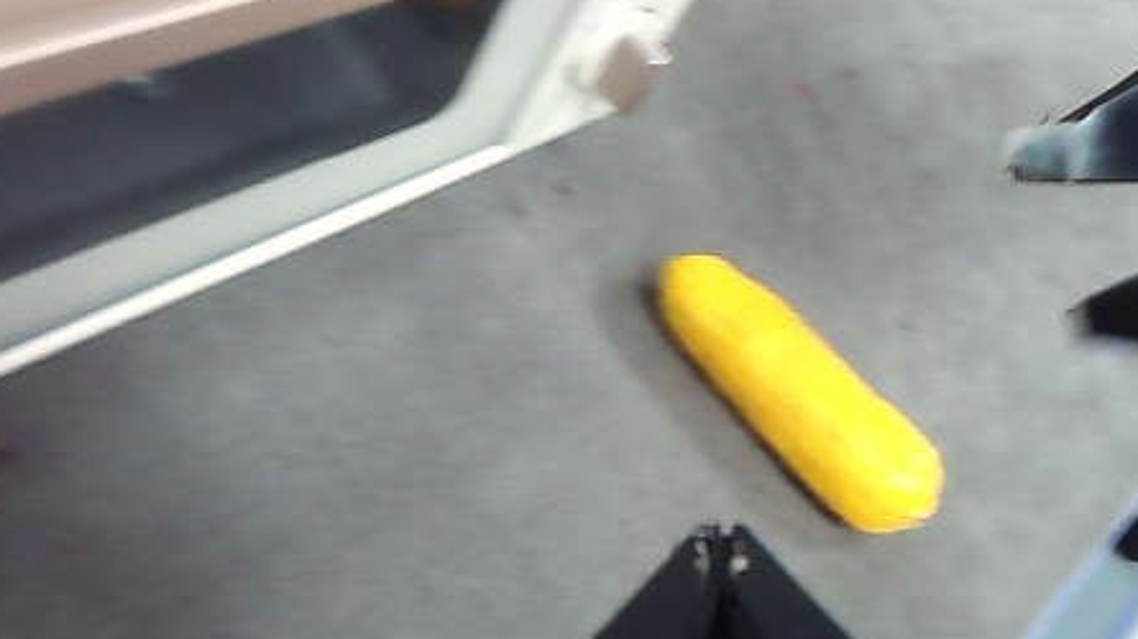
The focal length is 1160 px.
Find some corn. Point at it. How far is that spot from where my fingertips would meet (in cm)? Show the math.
Where the fingertips would meet: pixel (729, 610), depth ~ 12.3 cm
Corn: pixel (801, 387), depth ~ 42.9 cm
Forward = object depth - fingertip depth = 42.9 - 12.3 = 30.6 cm
Right of the fingertips ~ 2.9 cm
Down from the fingertips ~ -0.9 cm
Total distance = sqrt(forward**2 + right**2 + down**2) = sqrt(30.6**2 + 2.9**2 + (-0.9)**2) = 30.8 cm
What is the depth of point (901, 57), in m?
0.616
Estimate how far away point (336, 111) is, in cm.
32.3
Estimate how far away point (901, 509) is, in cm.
42.5
